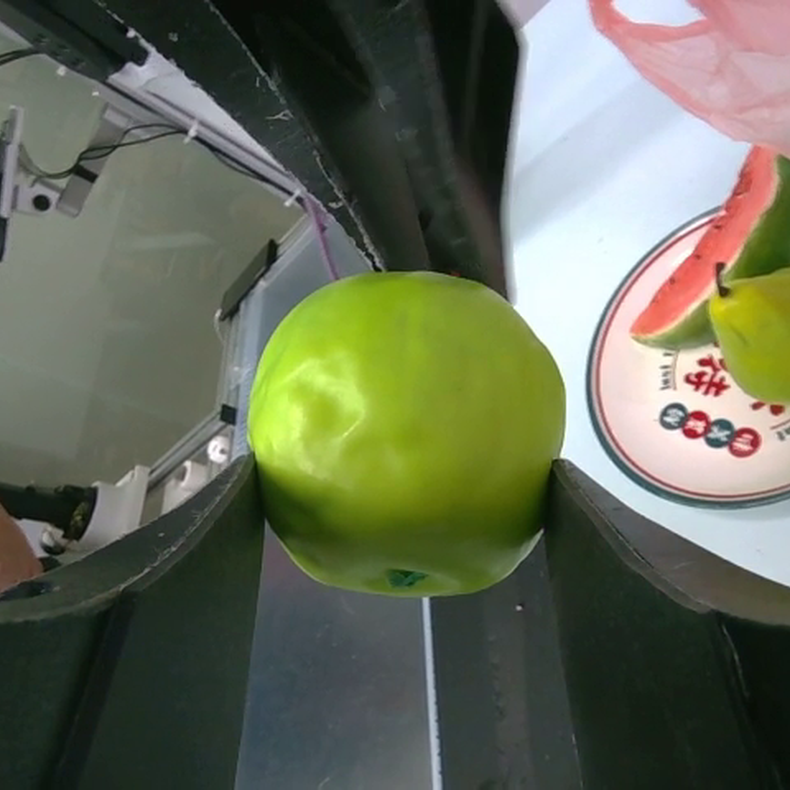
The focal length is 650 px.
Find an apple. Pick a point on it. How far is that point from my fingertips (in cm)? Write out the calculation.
Where the fingertips would meet: pixel (407, 458), depth: about 14.9 cm
Apple: pixel (405, 432), depth: about 12.0 cm
Ahead = object depth - fingertip depth = 12.0 - 14.9 = -2.9 cm
Right of the fingertips: about 0.0 cm
Down from the fingertips: about -0.8 cm
Distance = sqrt(ahead^2 + right^2 + down^2) = sqrt((-2.9)^2 + 0.0^2 + (-0.8)^2) = 3.0 cm
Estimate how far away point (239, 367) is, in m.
1.013
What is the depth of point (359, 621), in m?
0.578
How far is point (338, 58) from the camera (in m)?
0.168
